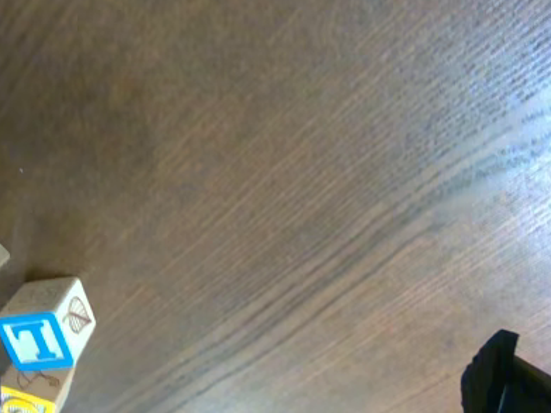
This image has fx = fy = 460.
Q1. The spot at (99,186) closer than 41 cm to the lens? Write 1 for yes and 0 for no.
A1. 1

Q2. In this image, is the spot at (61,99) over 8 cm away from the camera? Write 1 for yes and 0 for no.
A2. 1

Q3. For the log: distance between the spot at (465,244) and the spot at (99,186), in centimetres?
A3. Just about 16.4 cm.

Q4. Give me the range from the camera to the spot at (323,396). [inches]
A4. Its depth is about 9.7 in.

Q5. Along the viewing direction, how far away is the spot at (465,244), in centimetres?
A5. About 21.4 cm from the camera.

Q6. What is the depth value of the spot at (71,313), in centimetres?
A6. Around 19.7 cm.

